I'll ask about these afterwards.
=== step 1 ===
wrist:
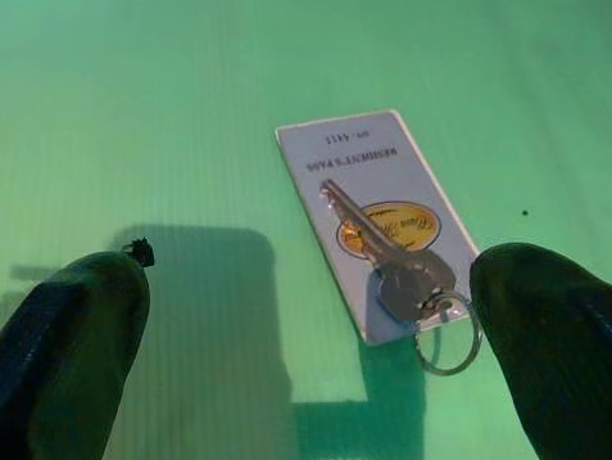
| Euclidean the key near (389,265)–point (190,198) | 67 mm |
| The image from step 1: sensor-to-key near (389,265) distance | 168 mm |
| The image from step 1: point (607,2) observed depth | 288 mm |
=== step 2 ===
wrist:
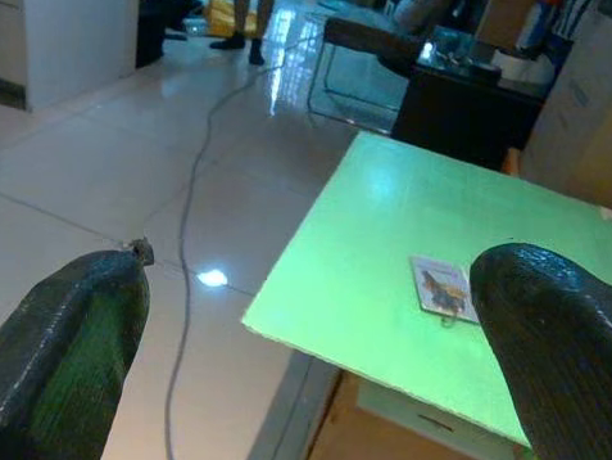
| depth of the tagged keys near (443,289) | 451 mm |
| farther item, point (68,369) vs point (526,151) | point (526,151) |
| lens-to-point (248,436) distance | 910 mm |
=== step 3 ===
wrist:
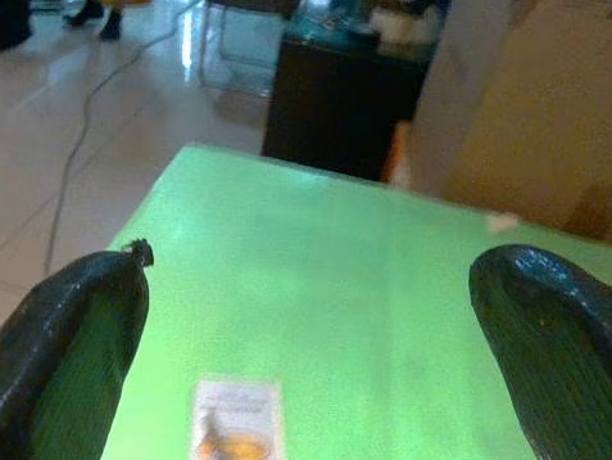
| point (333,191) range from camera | 537 mm |
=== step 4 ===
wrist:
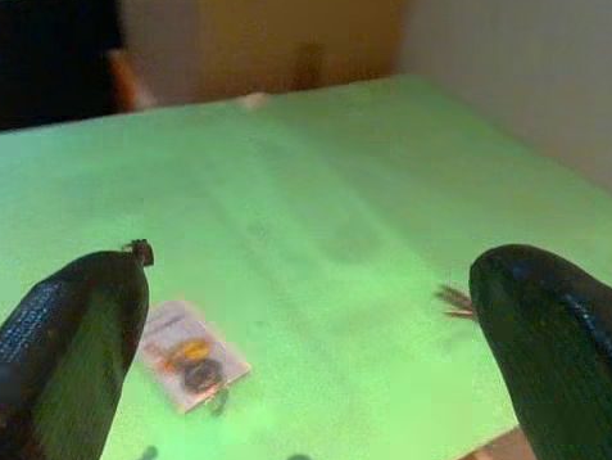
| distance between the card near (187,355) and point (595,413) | 289 mm |
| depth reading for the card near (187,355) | 331 mm |
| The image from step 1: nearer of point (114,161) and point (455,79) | point (114,161) |
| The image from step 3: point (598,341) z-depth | 73 mm |
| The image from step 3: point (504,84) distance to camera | 522 mm |
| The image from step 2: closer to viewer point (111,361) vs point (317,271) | point (111,361) |
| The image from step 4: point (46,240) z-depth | 405 mm |
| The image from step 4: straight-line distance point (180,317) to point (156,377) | 50 mm |
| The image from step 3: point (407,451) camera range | 312 mm |
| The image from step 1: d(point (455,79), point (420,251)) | 92 mm |
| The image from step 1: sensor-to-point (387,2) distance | 239 mm |
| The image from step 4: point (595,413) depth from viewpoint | 71 mm |
